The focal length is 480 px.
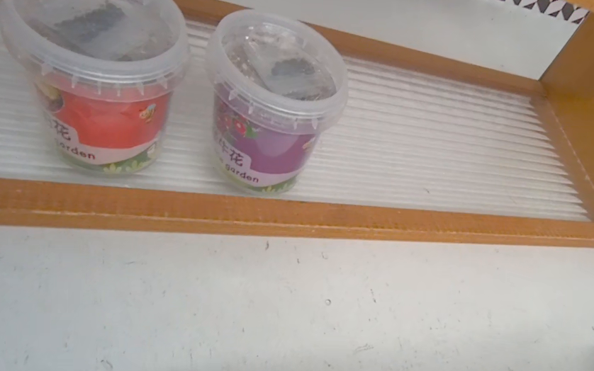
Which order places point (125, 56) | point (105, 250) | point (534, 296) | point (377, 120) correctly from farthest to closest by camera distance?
point (377, 120) > point (534, 296) > point (105, 250) > point (125, 56)

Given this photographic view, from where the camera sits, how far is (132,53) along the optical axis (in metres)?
0.229

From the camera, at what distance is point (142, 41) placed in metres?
0.235

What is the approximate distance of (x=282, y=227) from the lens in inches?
10.64

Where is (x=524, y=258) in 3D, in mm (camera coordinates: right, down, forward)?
(177, 53, 342)

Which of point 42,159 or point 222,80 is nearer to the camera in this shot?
point 222,80

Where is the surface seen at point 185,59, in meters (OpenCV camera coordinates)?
(-0.048, -0.052, 0.236)

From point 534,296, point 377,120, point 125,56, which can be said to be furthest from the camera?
point 377,120

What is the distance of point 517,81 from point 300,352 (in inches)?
14.34

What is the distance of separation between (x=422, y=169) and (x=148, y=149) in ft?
0.650

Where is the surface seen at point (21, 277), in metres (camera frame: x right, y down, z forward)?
(-0.123, 0.042, 0.235)

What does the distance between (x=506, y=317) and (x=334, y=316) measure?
0.413ft

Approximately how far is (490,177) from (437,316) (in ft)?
0.471

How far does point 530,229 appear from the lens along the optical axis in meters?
0.332

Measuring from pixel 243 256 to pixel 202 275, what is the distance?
1.03 inches

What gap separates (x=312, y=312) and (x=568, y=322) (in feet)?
0.643

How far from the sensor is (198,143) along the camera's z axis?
30.3 centimetres

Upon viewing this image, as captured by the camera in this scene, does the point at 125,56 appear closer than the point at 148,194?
Yes

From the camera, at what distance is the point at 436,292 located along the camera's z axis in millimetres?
296

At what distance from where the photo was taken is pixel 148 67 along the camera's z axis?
0.220m

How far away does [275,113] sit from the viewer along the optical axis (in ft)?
0.773

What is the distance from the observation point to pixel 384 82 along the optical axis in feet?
1.353

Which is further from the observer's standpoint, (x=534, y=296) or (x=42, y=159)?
(x=534, y=296)
